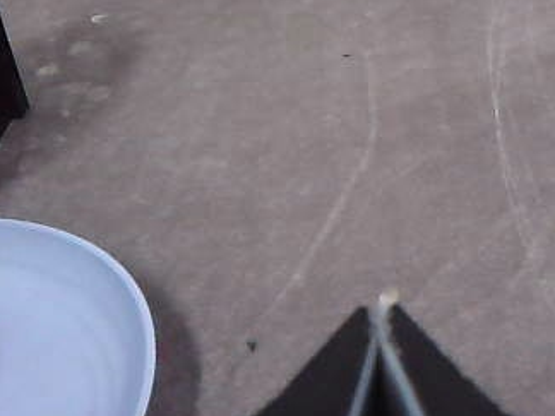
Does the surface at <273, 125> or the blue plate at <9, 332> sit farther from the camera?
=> Looks like the surface at <273, 125>.
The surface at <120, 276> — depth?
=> It's about 29.1 centimetres away.
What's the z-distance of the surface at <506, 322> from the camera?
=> Somewhere near 28.5 centimetres.
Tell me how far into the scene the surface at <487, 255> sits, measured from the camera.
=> I'd estimate 31.6 centimetres.
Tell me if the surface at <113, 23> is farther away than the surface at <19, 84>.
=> yes
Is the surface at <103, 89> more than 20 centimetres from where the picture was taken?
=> yes
